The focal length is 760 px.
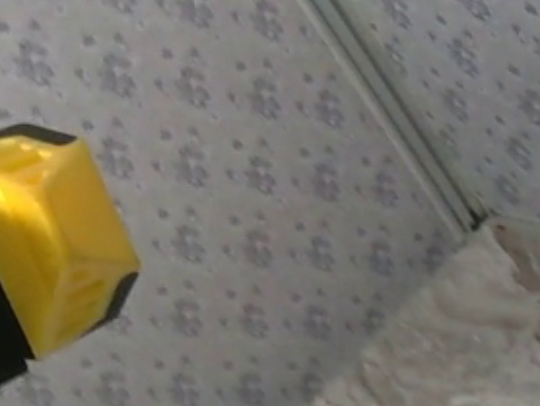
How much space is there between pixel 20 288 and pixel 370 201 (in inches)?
31.72

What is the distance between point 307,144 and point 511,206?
0.849 feet

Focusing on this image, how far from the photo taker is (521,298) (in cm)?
82.3

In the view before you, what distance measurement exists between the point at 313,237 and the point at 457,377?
240 millimetres

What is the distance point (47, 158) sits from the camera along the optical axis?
167 millimetres

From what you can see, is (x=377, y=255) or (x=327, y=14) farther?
(x=377, y=255)

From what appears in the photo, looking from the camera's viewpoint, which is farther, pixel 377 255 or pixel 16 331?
pixel 377 255

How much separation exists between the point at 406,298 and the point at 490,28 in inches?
15.65

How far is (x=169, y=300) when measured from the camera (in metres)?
0.86

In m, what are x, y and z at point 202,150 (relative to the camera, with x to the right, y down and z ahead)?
(-0.076, -0.058, 0.851)

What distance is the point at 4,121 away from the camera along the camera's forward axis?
75.0 centimetres

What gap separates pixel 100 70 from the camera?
0.79 metres

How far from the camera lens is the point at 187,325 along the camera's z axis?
0.87 meters

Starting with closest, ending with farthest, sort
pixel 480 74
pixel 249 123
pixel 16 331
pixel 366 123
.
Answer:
pixel 16 331 → pixel 480 74 → pixel 249 123 → pixel 366 123

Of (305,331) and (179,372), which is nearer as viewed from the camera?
(179,372)

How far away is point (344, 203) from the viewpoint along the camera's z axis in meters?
0.94

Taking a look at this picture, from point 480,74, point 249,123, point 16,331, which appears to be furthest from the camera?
point 249,123

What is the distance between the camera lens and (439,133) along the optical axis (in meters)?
0.94

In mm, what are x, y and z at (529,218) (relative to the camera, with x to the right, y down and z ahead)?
(302, 19, 931)

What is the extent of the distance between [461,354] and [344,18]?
39.1 centimetres

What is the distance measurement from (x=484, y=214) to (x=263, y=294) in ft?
1.00

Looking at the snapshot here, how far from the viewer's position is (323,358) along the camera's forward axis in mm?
964

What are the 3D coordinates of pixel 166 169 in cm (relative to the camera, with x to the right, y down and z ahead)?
(-11.6, -3.6, 83.5)
